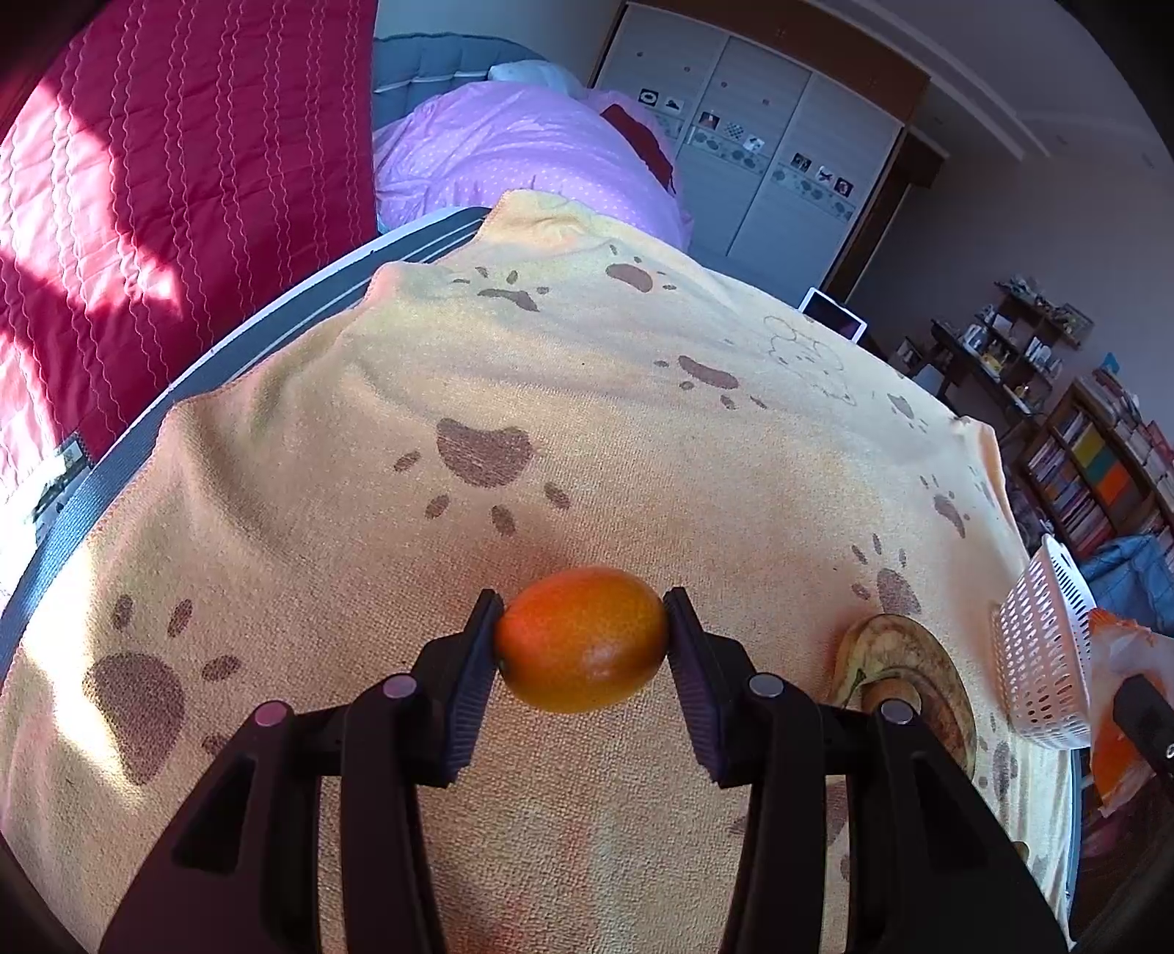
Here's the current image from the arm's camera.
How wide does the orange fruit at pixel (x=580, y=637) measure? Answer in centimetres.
4 cm.
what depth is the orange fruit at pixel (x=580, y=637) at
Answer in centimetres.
10 cm.
